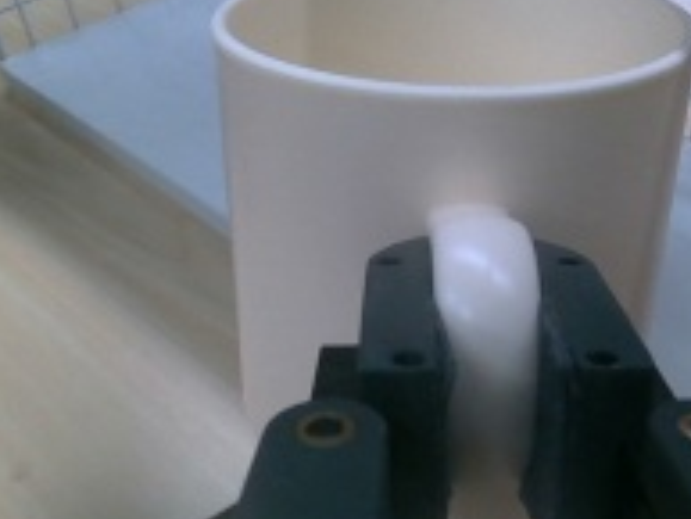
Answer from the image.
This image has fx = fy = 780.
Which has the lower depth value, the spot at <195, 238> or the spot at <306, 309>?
The spot at <306, 309>
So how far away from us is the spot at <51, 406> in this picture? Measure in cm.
24.8 cm
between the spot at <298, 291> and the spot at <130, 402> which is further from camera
The spot at <130, 402>
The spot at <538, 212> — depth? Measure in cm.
11.3 cm
